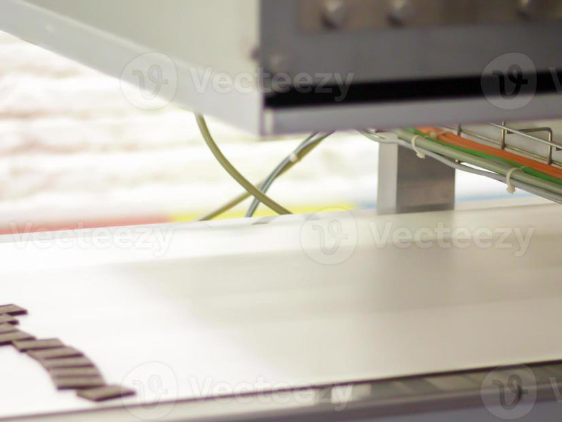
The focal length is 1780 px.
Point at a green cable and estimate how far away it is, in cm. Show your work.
Location: (235, 171)
Edge pixels: (196, 114), (282, 214)
Span in the image = sqrt((282 - 196)^2 + (214 - 114)^2) = 132 px
Actual span: about 19.2 cm
Distance from the camera = focal length * actual span / span in the image = 1780 * 19.2 / 132 = 258.9 cm
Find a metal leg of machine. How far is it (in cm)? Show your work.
Location: (412, 182)
Edge pixels: (379, 171), (454, 196)
Span in the image = sqrt((454 - 379)^2 + (196 - 171)^2) = 79 px
Actual span: about 11.2 cm
Distance from the camera = focal length * actual span / span in the image = 1780 * 11.2 / 79 = 252.4 cm
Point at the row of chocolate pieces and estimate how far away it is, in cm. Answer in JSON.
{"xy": [3, 326], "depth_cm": 198.5}
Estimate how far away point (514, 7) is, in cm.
170.4
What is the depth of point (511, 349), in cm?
193.7
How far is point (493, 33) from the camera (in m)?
1.702
